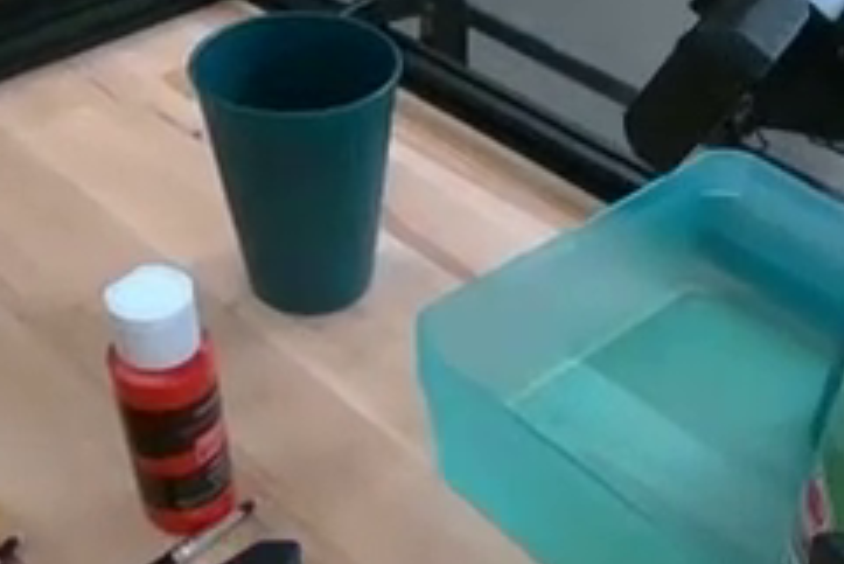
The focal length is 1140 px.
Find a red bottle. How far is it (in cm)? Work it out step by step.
Position in the image: (159, 345)
Opposite edges: (121, 409), (217, 390)
Span in the image = √((217 - 121)² + (409 - 390)²) = 98 px
Actual span ≈ 3.1 cm
Depth = focal length × actual span / span in the image = 1140 × 3.1 / 98 = 36.1 cm
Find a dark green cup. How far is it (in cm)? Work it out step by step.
Position in the image: (292, 71)
Opposite edges: (295, 15), (295, 313)
Span in the image = 313 - 15 = 298 px
Actual span ≈ 12.4 cm
Depth = focal length × actual span / span in the image = 1140 × 12.4 / 298 = 47.4 cm
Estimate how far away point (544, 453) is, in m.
0.361
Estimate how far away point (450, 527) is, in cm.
41.4
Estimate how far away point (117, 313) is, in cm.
34.4
